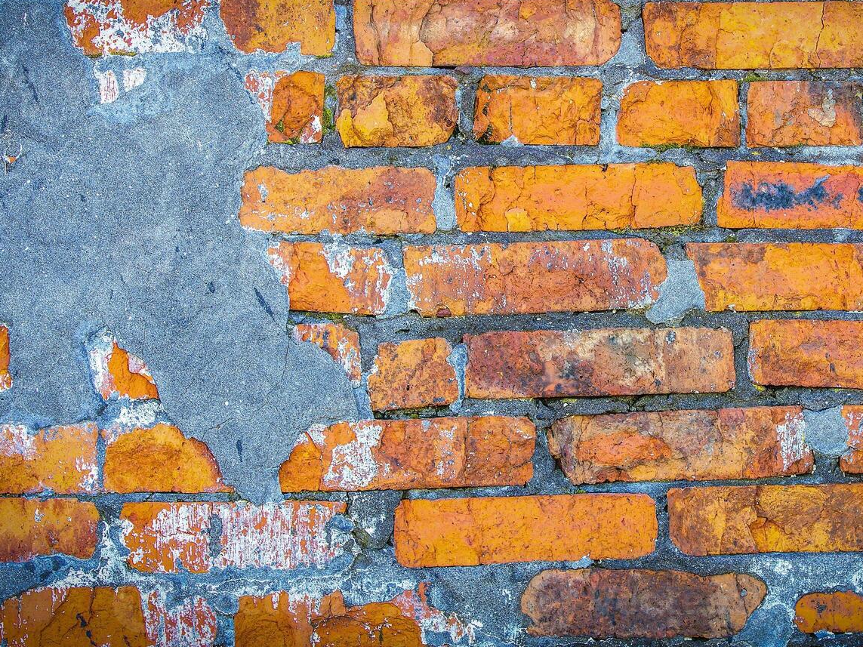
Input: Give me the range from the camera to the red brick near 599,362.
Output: Looks like 32.8 inches.
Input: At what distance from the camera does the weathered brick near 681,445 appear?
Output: Depth: 33.0 inches.
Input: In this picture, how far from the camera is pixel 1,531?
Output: Looks like 32.3 inches.
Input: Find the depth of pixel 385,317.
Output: 32.4 inches from the camera.
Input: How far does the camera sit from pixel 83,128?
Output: Somewhere near 32.0 inches.
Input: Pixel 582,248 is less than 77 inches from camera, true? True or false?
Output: true
